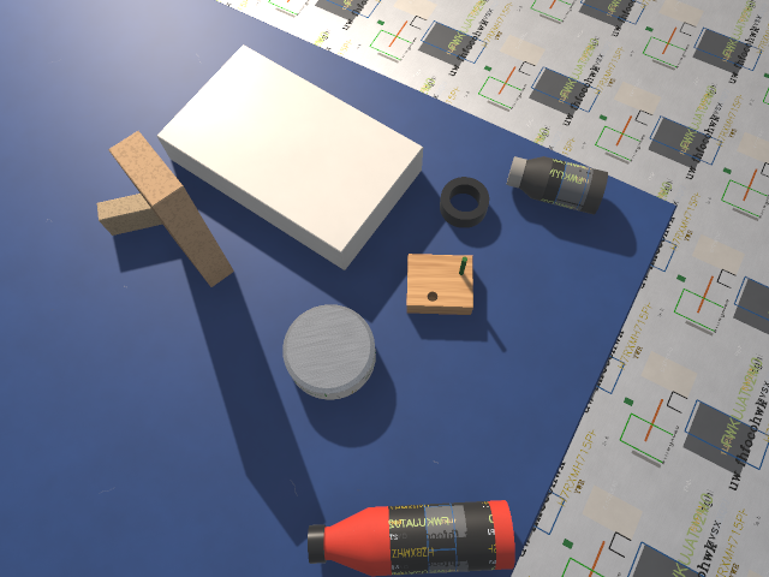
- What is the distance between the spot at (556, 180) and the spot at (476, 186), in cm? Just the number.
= 8.0
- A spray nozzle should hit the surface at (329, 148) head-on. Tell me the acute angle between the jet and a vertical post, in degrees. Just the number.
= 0
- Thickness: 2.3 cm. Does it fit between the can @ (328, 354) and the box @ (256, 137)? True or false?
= True
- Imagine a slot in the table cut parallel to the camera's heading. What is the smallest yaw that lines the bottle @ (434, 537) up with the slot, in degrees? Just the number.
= 90
